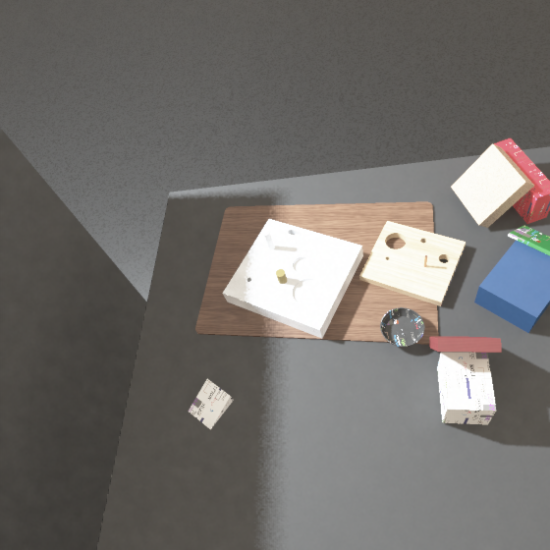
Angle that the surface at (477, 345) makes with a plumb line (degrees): 63 degrees
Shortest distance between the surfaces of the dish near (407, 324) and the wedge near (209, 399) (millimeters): 237 mm
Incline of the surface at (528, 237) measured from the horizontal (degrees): 36 degrees
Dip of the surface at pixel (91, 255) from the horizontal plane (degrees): 90 degrees
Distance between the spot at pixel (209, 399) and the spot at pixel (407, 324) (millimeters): 312 mm
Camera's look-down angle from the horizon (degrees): 55 degrees
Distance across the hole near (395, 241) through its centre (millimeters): 34 mm
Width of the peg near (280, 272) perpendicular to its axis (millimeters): 15 mm
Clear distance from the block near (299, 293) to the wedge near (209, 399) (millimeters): 131 mm
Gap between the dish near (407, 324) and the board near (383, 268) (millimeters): 31 mm
